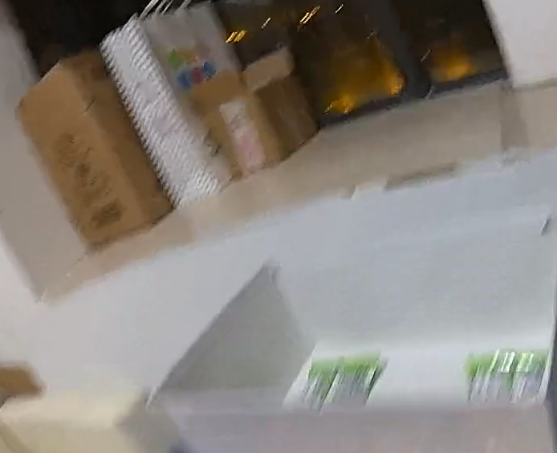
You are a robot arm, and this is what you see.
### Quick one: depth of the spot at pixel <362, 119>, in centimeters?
108cm from the camera.

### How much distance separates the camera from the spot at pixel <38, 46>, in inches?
The spot at pixel <38, 46> sits about 44in away.

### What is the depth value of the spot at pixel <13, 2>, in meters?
Somewhere near 1.06m.

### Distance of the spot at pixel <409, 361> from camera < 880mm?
Yes

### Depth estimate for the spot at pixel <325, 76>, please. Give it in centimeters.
Looks like 112cm.

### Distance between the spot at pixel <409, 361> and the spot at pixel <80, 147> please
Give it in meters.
Around 0.80m, point to point.

